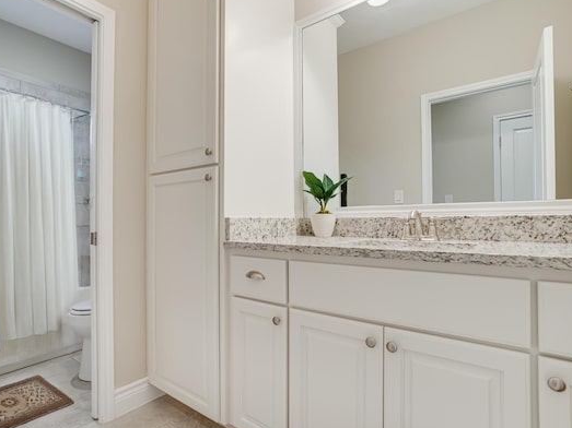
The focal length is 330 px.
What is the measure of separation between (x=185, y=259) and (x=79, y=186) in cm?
186

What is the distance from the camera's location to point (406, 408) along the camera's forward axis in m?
0.94

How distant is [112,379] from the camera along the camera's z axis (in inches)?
60.4

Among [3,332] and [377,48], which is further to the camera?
[3,332]

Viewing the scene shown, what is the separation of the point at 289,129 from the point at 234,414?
52.9 inches

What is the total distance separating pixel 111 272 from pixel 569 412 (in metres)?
1.67

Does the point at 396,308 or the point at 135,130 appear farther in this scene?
the point at 135,130

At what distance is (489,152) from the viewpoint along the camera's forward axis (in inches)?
53.8

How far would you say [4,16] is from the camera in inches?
89.6

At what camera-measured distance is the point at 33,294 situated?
2173 millimetres

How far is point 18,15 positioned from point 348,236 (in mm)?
2747

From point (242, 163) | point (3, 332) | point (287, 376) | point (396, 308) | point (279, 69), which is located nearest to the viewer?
point (396, 308)

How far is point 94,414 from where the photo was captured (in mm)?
1516

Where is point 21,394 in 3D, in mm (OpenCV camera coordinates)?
(-1440, 984, 1709)

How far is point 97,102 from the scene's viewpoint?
1.53 m

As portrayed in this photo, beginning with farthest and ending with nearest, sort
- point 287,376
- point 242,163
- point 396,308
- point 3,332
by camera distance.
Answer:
1. point 3,332
2. point 242,163
3. point 287,376
4. point 396,308

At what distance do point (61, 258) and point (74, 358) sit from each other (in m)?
0.71

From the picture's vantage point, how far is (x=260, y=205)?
152 centimetres

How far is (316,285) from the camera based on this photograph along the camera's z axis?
1.11 m

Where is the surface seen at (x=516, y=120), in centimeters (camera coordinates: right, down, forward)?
(88, -36, 131)

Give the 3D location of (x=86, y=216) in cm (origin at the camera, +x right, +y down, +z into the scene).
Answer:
(-173, 2, 277)

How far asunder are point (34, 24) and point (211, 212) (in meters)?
2.31

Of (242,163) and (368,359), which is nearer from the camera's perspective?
(368,359)
